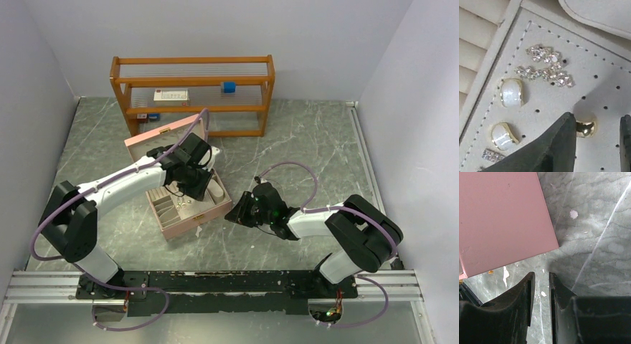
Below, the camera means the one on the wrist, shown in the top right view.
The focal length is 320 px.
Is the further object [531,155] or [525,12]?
[525,12]

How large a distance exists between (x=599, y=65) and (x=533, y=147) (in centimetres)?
5.8

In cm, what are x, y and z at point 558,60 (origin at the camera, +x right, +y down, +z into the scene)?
(0.7, -1.1, 14.3)

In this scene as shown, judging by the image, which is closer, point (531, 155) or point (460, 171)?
point (531, 155)

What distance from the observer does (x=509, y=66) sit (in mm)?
147

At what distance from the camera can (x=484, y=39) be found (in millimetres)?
150

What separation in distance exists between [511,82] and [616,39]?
5.1 cm

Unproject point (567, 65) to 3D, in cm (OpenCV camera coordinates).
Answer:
(1.1, -0.9, 14.5)

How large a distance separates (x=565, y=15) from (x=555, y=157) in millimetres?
66

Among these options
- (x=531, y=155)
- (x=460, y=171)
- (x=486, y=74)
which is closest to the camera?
(x=531, y=155)

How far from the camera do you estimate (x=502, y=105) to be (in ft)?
0.512

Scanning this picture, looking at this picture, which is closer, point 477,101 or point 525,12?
point 525,12

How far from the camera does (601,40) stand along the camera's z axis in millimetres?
136

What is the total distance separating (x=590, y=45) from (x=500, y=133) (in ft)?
0.198

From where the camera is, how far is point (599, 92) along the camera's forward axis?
14.9cm

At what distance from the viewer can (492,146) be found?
16.5 cm

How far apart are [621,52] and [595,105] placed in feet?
0.097

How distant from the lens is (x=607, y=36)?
13.8cm

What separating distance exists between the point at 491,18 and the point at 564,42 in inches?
1.31

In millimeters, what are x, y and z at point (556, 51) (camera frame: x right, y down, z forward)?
(6, -15, 142)

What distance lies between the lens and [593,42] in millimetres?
139

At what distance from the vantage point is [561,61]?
0.473ft

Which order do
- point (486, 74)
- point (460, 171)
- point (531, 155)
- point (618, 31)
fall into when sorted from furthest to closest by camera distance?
point (460, 171), point (486, 74), point (618, 31), point (531, 155)
